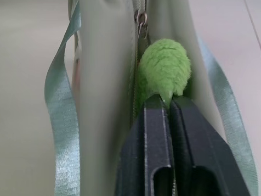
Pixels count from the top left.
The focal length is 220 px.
Query: Is the spot at pixel (123, 9) less than 200 mm from the camera?
A) No
B) Yes
Result: B) Yes
Query: How far is the green plush keychain at (163, 71) from me, looking through this camera?
A) 90 mm
B) 132 mm
Result: A) 90 mm
Query: How far off is the green plush keychain at (163, 71) from the spot at pixel (100, 55)?
A) 18 mm
B) 57 mm
C) 32 mm
Result: C) 32 mm
Query: At what distance from the camera does the spot at pixel (105, 82) appear?
A) 41 mm
B) 100 mm
C) 156 mm
D) 64 mm
Result: B) 100 mm
Query: The spot at pixel (107, 54): less than 80 mm from camera?
A) No
B) Yes
Result: A) No
Query: How far is the spot at pixel (99, 90) from where the picture was taken?
A) 32 mm
B) 98 mm
C) 18 mm
D) 56 mm
Result: B) 98 mm
Query: Which is further off, the spot at pixel (185, 131) or the spot at pixel (93, 95)?
A) the spot at pixel (93, 95)
B) the spot at pixel (185, 131)
Result: A) the spot at pixel (93, 95)
